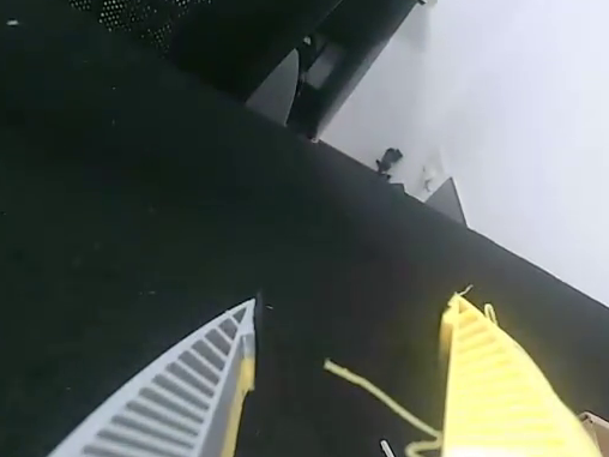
1. I'm wondering how far the surface at [571, 28] is from the surface at [194, 202]. I need it in cm.
144.4 cm.
2. Depth estimate for the surface at [571, 28], please. I need it in cm.
144.8 cm.
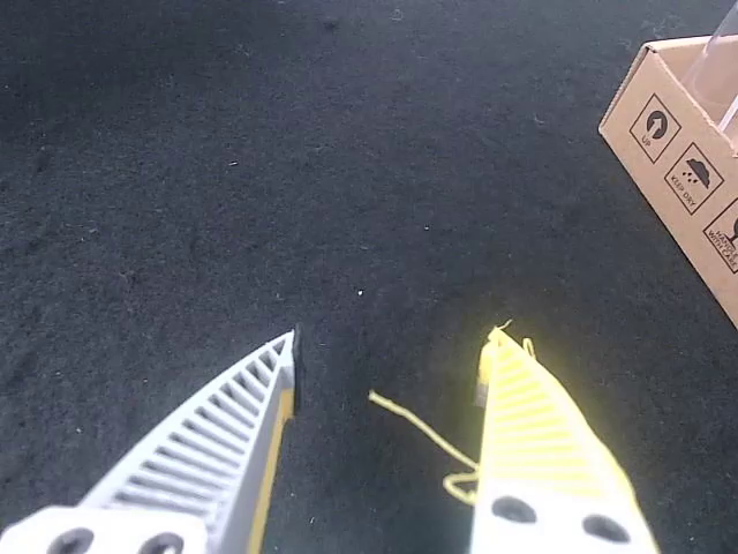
3. I'm wondering how far the surface at [21, 416] is from the surface at [560, 42]. I need it in cm.
37.4 cm.
4. Depth estimate for the surface at [36, 431], please. I need it in cm.
18.8 cm.
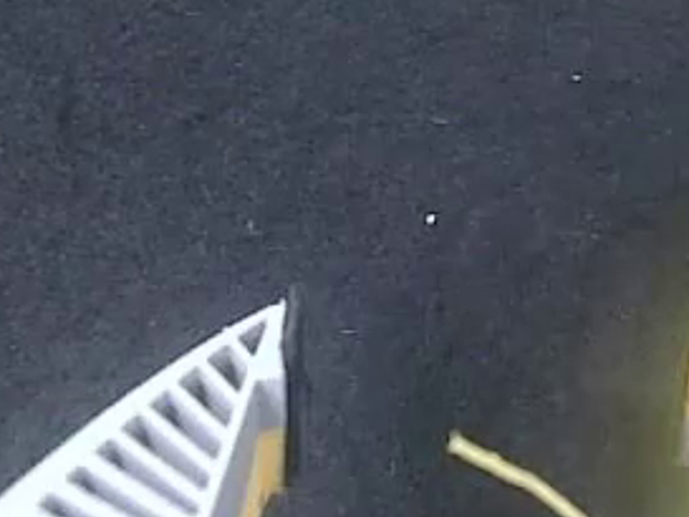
5. I'm wondering how far the surface at [314, 162] is from the surface at [581, 487]. I need it in cm.
8.4 cm.
6. Depth estimate for the surface at [314, 162], please. I need it in cm.
23.7 cm.
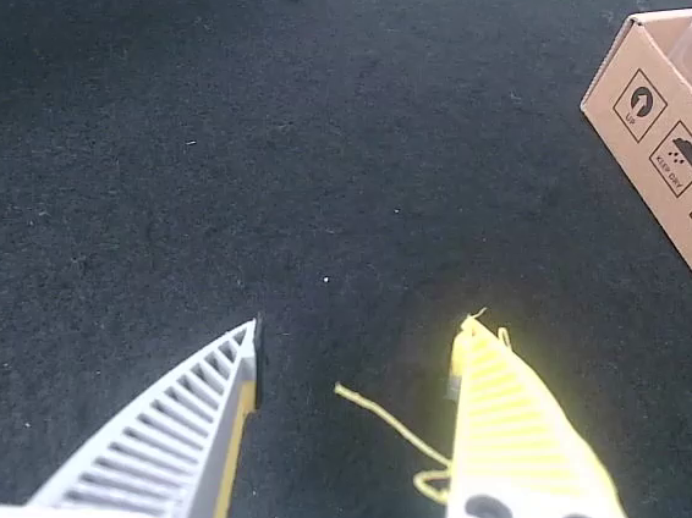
7. I'm wondering how far the surface at [237, 127] is from the surface at [395, 113]. I need it in cm.
8.3 cm.
8. Depth estimate for the surface at [640, 303], please. I need it in cm.
23.6 cm.
